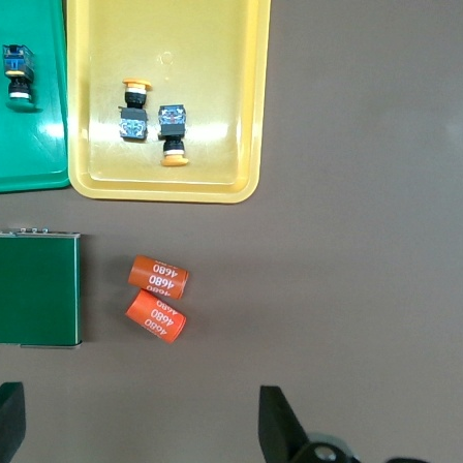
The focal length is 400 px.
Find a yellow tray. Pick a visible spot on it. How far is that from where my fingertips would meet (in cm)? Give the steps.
Where the fingertips would meet: pixel (145, 395), depth: about 16.4 cm
Yellow tray: pixel (232, 62), depth: about 55.5 cm
Ahead = object depth - fingertip depth = 55.5 - 16.4 = 39.1 cm
Right of the fingertips: about 9.4 cm
Down from the fingertips: about -32.1 cm
Distance = sqrt(ahead^2 + right^2 + down^2) = sqrt(39.1^2 + 9.4^2 + (-32.1)^2) = 51.5 cm
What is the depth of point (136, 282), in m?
0.57
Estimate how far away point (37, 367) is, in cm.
63.3
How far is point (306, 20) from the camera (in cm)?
54.7
